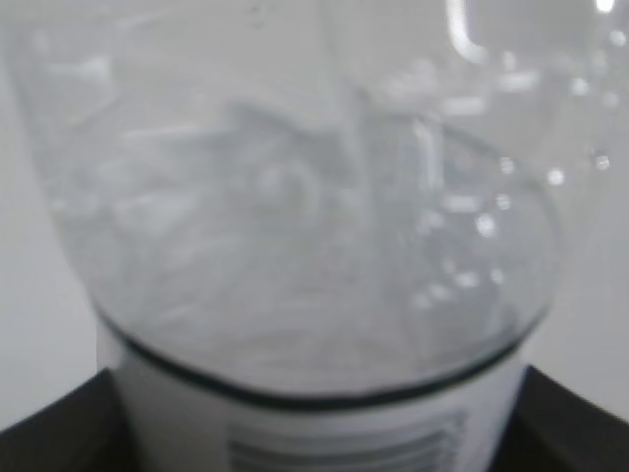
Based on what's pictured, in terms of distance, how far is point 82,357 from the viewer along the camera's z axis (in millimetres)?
415

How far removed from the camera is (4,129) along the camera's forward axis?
38.4 cm

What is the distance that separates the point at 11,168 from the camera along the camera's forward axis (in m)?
0.382

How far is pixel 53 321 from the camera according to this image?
396 millimetres

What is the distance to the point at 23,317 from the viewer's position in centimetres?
36.5

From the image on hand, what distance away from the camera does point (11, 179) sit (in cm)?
38.0

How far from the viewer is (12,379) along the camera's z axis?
34.3 cm

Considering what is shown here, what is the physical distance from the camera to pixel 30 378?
0.358m
